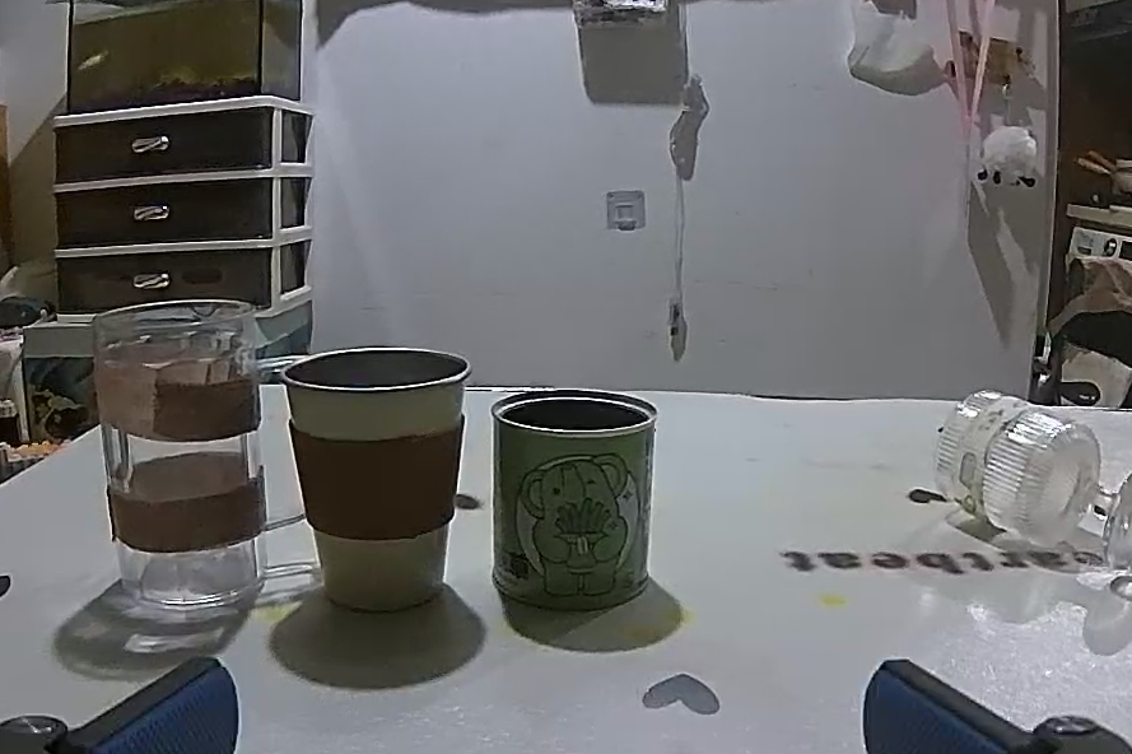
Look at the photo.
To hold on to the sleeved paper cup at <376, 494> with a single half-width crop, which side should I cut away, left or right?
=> right
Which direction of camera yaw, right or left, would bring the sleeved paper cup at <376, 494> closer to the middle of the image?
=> left
